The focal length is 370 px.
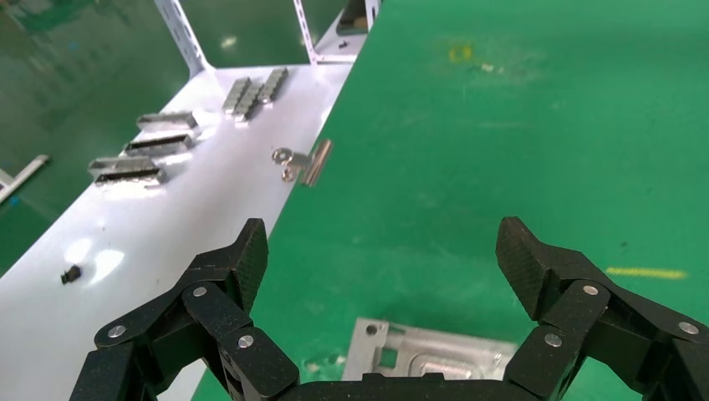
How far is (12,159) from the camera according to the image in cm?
172.8

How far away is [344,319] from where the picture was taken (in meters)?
0.280

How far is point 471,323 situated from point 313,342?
0.117 m

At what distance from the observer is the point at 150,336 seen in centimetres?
9.4

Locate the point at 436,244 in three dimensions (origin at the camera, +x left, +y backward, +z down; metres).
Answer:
(-0.070, -0.316, 0.034)

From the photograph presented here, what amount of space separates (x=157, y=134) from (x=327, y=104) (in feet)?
1.066

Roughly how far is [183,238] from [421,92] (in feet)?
1.244

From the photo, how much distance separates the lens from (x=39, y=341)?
438 mm

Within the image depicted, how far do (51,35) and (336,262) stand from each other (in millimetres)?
2513

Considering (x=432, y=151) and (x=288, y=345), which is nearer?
(x=288, y=345)

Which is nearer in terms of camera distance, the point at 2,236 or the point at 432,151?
the point at 432,151

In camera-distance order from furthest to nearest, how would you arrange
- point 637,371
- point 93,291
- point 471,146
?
point 93,291 → point 471,146 → point 637,371

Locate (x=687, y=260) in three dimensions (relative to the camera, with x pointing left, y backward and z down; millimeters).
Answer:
(-251, -272, 42)

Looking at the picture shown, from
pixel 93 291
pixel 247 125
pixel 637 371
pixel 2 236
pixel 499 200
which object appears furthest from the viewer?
pixel 2 236

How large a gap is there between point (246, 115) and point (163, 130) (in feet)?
0.526

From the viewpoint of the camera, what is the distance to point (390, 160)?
15.62 inches

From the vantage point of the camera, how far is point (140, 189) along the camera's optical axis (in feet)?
1.936

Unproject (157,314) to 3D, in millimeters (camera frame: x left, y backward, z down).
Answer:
(54, -99, 30)

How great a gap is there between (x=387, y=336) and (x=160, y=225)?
412mm

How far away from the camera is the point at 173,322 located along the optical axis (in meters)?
0.101

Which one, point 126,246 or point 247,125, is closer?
point 126,246

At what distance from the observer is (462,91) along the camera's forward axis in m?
0.461

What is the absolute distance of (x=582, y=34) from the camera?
0.500m
